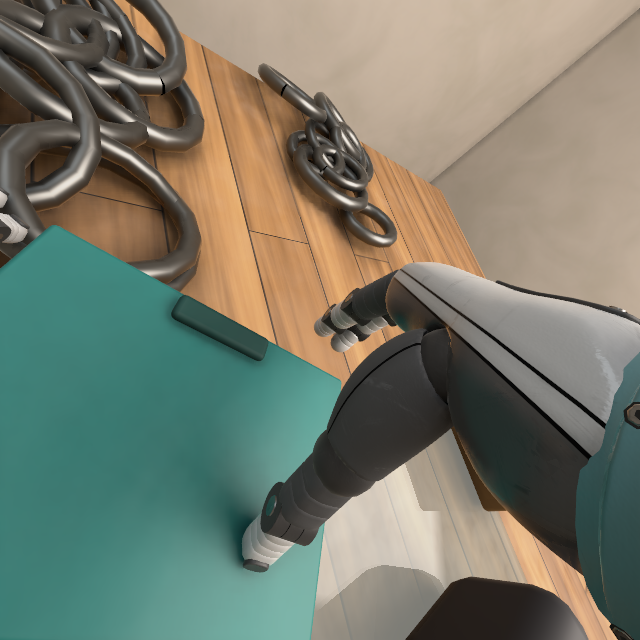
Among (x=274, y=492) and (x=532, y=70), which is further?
(x=532, y=70)

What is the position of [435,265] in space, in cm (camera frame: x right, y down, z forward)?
(4.3, -2.0, 11.8)

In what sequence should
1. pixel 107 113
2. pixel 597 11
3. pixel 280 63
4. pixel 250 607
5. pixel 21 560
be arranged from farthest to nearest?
1. pixel 597 11
2. pixel 280 63
3. pixel 107 113
4. pixel 250 607
5. pixel 21 560

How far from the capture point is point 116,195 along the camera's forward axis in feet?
0.889

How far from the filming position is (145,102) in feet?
1.111

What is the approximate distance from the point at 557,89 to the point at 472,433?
9.345ft

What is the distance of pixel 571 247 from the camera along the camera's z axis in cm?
194.1

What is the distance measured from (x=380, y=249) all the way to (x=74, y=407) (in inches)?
19.39

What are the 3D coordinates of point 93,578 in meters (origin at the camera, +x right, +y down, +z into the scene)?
(-0.069, 0.079, 0.096)

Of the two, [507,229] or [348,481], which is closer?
[348,481]

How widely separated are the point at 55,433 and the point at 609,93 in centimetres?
280.0

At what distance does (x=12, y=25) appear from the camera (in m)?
0.219

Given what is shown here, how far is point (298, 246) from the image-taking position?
1.313ft

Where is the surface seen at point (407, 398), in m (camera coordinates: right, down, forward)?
(0.023, 0.020, 0.081)

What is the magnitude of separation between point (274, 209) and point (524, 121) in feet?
8.371

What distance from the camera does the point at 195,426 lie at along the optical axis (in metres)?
0.133

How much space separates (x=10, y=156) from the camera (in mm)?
182

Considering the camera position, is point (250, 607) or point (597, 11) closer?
point (250, 607)

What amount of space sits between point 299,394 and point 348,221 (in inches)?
13.90

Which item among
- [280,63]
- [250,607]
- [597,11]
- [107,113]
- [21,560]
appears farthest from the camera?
[597,11]

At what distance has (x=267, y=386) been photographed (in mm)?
163

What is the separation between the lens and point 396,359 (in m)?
0.085

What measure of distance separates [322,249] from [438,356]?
1.204ft
